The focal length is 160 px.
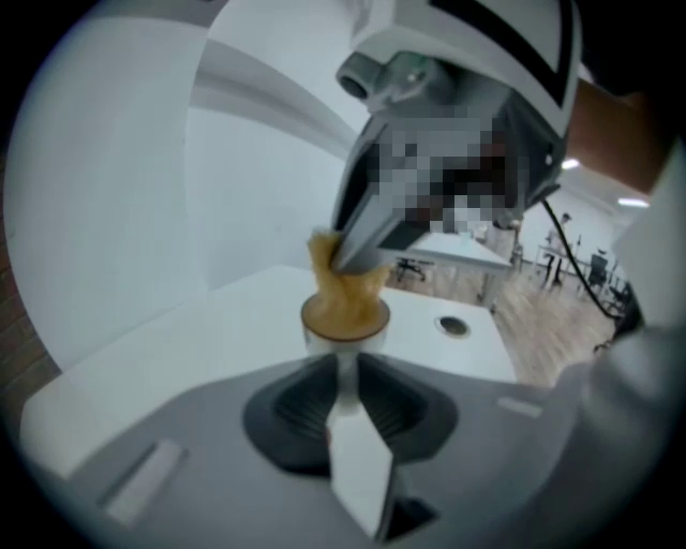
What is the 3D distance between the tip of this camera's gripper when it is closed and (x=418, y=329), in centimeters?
18.1

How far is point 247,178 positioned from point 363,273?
67.1 centimetres

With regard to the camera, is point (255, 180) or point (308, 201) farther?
point (308, 201)

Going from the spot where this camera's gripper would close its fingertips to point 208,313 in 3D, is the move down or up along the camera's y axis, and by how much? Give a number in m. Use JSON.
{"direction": "down", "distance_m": 0.027}

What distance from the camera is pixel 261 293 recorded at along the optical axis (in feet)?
1.143

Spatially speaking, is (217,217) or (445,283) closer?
(217,217)

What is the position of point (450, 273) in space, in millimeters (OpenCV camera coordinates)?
(1726, 3, 2345)

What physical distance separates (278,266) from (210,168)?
1.342 ft

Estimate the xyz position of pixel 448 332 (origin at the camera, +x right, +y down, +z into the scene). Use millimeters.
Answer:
(172, 98, 231)

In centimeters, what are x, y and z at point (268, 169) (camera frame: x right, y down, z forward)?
(-32.6, -44.8, 58.9)

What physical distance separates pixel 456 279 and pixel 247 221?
6.637 feet

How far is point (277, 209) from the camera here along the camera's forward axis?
27.11 inches

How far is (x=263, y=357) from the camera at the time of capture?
19.3cm

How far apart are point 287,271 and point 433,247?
0.798m

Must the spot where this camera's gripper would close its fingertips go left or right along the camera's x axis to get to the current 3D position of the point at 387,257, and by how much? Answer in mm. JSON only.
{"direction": "right", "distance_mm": 21}

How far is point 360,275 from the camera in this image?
0.370ft

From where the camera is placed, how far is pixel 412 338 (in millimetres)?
228

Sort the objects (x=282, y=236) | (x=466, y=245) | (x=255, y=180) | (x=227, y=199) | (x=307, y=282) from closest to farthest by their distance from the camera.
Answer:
(x=307, y=282)
(x=227, y=199)
(x=255, y=180)
(x=282, y=236)
(x=466, y=245)

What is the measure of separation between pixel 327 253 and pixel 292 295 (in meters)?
0.258

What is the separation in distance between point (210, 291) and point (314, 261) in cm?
39.3

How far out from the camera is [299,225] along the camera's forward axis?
0.854 m

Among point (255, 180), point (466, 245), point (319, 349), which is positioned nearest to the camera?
point (319, 349)

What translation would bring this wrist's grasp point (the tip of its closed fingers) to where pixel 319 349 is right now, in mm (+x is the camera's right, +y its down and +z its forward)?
(-24, -2, -7)

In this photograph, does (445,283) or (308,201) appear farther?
(445,283)

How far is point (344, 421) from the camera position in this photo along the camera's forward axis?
0.402 ft

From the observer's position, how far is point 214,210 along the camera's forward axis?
0.443 meters

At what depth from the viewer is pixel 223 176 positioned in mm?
432
